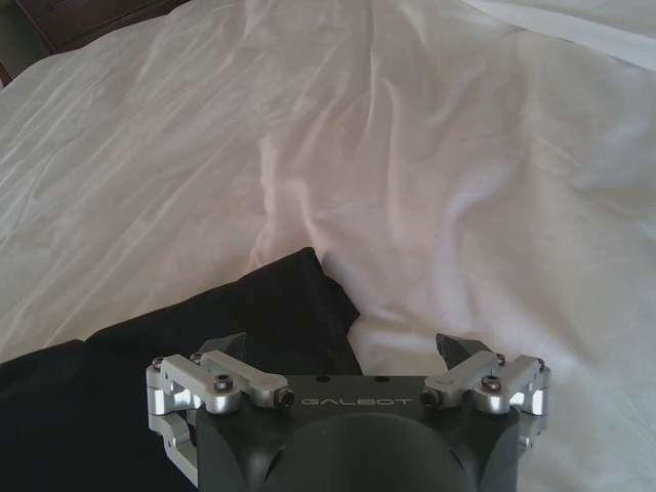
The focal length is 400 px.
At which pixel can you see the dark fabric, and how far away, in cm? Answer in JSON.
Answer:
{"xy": [196, 328], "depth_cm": 32.0}

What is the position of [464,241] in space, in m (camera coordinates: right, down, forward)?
(0.110, -0.007, 0.312)

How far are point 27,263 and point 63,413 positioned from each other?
28.7cm

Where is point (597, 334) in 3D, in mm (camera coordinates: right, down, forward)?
(157, 48, 228)

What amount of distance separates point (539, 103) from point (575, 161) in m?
0.099

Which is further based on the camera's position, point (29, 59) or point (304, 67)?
point (29, 59)

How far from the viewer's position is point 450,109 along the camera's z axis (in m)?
0.429

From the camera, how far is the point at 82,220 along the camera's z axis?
1.742 feet

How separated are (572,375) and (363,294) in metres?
0.148

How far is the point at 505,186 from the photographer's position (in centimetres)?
33.2

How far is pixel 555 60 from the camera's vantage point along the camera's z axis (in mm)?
422

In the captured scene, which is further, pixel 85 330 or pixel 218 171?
pixel 218 171

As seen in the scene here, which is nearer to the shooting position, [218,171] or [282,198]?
[282,198]

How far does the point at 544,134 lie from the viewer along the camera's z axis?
1.159 ft

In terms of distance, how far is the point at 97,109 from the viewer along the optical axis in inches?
32.54

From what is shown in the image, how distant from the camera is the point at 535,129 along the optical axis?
0.362 meters

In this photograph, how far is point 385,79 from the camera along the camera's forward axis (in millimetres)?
500

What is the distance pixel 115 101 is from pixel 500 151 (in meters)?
0.786
